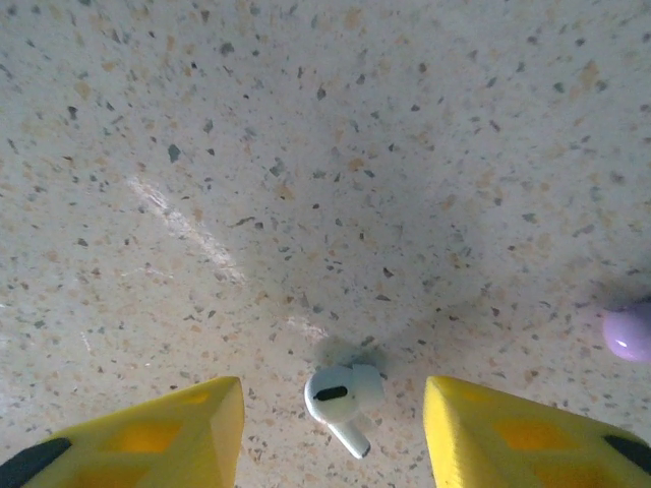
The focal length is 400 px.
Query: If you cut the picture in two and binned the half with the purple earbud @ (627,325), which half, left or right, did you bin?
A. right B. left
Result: A. right
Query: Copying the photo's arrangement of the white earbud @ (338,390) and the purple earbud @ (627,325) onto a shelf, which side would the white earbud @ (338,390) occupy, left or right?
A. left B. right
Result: A. left
